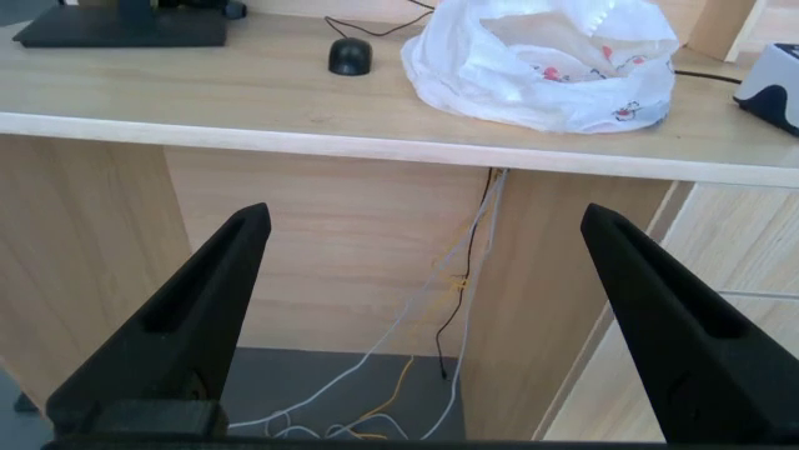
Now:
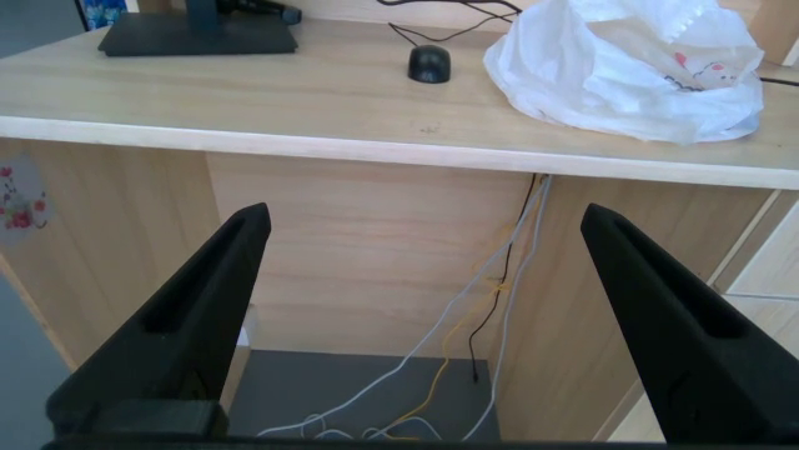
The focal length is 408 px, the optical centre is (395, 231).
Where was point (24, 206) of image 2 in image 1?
out of view
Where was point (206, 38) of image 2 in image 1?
[134, 30]
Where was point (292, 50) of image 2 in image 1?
[222, 43]
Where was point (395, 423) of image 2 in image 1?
[359, 419]
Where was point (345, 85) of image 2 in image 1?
[259, 77]
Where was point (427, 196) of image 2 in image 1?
[383, 192]
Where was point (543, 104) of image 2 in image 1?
[443, 94]
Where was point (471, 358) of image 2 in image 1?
[438, 355]
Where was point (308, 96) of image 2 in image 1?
[217, 87]
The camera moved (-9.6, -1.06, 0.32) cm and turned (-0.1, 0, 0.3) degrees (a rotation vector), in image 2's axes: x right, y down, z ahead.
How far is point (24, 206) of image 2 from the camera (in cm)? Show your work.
Match in image 1: out of view, so can't triangulate
Estimated depth ≈ 44.8 cm
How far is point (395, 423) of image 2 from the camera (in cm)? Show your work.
Match in image 1: (359, 419)
Lens distortion: small
Without the rotation = (359, 419) rotated by (0.1, 0, -0.3) degrees = (360, 418)
Shift in x = 360 − 395 = -35 px
Pixels from centre = 360 − 395 = -35 px
Depth = (focal length × move right − pixels from centre × move ahead) / shift = (408 × (-9.6) − (-35) × 0.32) / (-35) = (-3916.8 − (-11.2)) / (-35) = -3905.6 / (-35) = 111.6 cm
